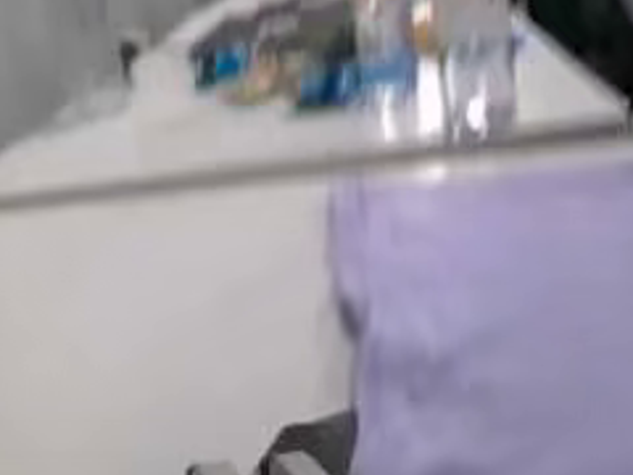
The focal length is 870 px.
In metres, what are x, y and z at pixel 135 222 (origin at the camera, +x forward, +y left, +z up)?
(0.633, 0.121, 0.010)

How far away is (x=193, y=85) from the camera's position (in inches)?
41.18

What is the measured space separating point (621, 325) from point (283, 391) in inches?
6.10

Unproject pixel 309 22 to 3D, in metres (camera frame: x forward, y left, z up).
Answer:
(1.293, 0.005, 0.315)

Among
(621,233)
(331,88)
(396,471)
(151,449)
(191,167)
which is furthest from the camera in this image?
(331,88)

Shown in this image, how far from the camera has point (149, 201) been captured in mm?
673

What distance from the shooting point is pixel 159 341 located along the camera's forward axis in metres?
0.460

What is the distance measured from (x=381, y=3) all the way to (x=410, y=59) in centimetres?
6.1

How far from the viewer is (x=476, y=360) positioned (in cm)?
38.2

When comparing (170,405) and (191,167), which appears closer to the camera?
(170,405)

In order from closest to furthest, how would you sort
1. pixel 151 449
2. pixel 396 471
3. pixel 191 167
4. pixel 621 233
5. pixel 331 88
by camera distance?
pixel 396 471 < pixel 151 449 < pixel 621 233 < pixel 191 167 < pixel 331 88

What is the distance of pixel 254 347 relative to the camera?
435 mm

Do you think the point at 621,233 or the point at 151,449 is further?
the point at 621,233

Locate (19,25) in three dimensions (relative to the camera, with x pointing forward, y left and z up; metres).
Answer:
(2.722, 0.851, 0.623)

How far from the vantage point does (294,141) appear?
2.503 ft

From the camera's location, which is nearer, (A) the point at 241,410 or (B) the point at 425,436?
(B) the point at 425,436

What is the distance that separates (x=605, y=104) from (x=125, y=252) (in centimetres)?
40.3

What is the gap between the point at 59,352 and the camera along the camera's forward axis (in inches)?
18.64

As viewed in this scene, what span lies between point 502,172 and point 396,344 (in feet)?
0.754

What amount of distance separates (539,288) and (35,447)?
0.789 feet

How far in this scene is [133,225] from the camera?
628 millimetres

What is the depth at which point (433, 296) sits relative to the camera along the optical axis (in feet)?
1.461

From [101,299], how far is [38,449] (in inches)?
5.62
